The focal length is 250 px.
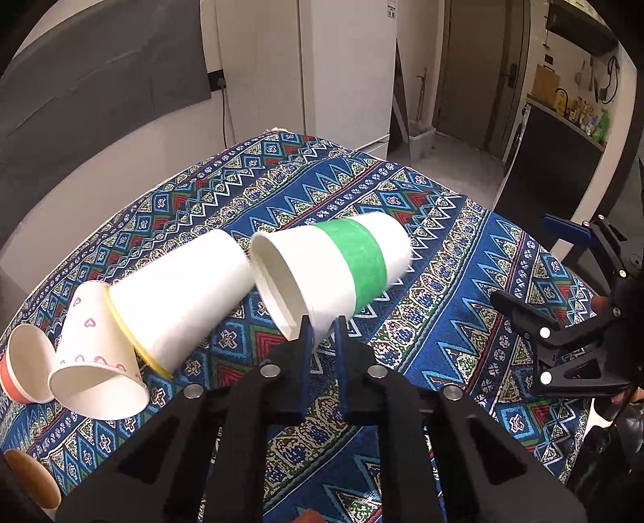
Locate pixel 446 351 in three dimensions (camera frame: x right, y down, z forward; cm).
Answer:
(8.8, 6.2, 15.1)

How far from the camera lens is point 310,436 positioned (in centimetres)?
11.9

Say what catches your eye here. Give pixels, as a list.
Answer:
- dark counter (553, 151)

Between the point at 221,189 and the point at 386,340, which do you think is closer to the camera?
the point at 386,340

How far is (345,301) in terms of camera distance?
12.2cm

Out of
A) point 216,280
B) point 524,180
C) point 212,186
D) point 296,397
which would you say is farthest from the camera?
point 524,180

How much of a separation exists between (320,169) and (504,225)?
23.0cm

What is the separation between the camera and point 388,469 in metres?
0.040

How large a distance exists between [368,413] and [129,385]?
0.156m

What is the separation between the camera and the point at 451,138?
2.311m

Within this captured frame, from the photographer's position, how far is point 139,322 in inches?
3.87

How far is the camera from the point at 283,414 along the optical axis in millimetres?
63

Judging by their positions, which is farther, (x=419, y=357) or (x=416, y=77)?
(x=416, y=77)

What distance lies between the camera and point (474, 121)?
197.1 cm

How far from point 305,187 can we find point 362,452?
0.257 meters

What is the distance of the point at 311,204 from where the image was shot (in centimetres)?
25.6

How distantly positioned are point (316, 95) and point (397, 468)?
0.731 meters

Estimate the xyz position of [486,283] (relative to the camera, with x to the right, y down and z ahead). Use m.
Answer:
(0.149, 0.018, 0.187)
